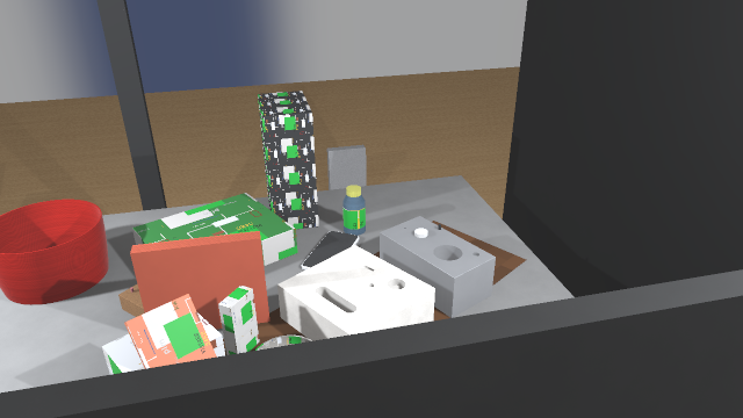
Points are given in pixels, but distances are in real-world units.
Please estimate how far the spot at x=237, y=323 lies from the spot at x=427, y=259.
32.1cm
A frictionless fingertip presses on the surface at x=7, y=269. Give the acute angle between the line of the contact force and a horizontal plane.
4 deg
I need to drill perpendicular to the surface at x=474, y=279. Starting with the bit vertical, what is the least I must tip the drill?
90 deg
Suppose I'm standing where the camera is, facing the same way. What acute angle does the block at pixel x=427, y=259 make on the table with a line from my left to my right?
51 deg
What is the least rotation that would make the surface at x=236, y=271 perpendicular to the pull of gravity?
90 deg
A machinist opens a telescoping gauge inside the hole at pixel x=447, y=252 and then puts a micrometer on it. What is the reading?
4.9cm
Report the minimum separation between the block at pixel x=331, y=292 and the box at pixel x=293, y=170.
20.1cm
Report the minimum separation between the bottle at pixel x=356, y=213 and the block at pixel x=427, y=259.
12.3cm
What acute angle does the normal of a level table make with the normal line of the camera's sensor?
62 deg
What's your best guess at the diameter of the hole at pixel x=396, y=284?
2.9cm
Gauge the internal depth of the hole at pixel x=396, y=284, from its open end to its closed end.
1.3cm
